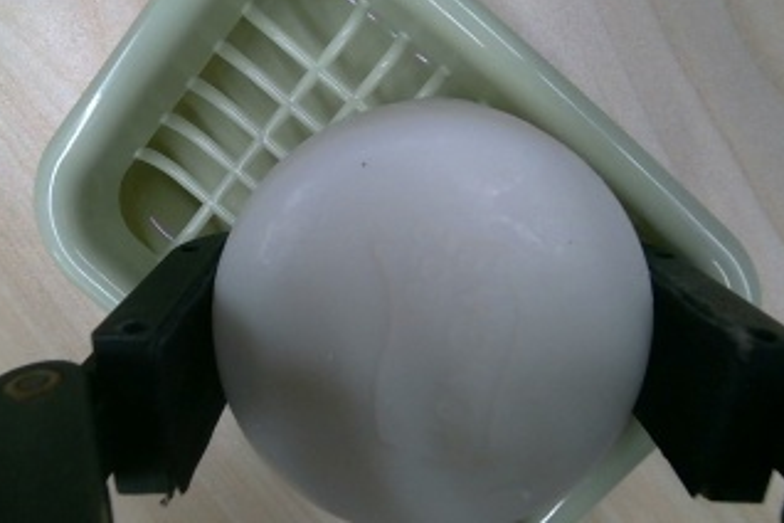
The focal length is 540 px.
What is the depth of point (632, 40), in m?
0.12
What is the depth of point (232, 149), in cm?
11.8
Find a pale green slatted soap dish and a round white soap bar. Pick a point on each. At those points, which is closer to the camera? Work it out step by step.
Pale green slatted soap dish: pixel (304, 25), depth ≈ 11.5 cm
Round white soap bar: pixel (432, 309), depth ≈ 6.8 cm
Compare the depths: 6.8 < 11.5
Answer: round white soap bar
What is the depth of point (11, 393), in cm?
6.2
